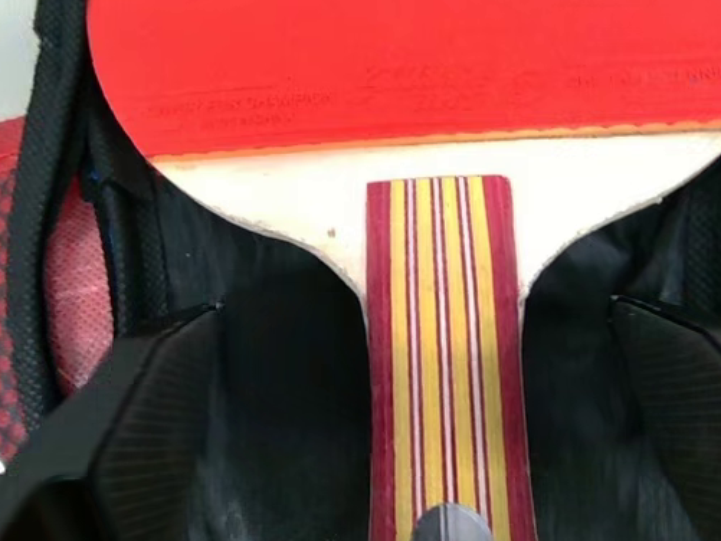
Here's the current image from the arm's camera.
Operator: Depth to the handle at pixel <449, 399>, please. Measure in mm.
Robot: ~87 millimeters
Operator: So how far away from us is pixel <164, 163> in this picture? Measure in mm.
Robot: ~105 millimeters
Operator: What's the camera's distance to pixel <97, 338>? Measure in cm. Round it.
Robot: ~11 centimeters
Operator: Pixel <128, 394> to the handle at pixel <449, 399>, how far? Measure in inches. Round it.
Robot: ~2 inches
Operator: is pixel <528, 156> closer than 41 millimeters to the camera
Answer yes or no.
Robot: no
